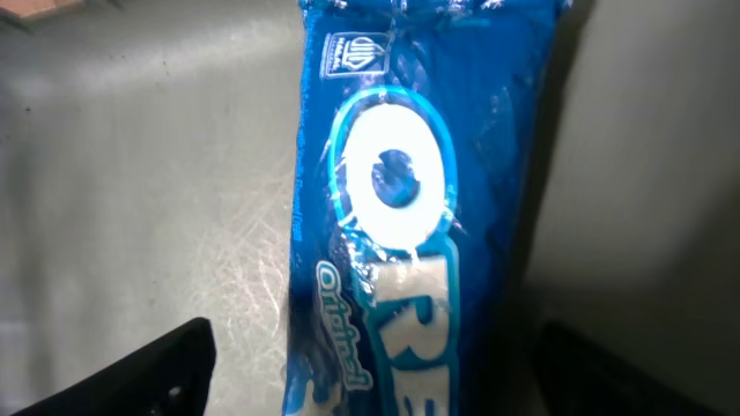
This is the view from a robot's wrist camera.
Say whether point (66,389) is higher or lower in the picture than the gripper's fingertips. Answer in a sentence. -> Point (66,389) is lower in the picture.
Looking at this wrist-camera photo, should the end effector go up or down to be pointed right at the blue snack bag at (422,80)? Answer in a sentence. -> To face the blue snack bag head-on, the arm should shift in its camera frame up.
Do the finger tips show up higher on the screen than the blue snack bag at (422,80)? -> No.
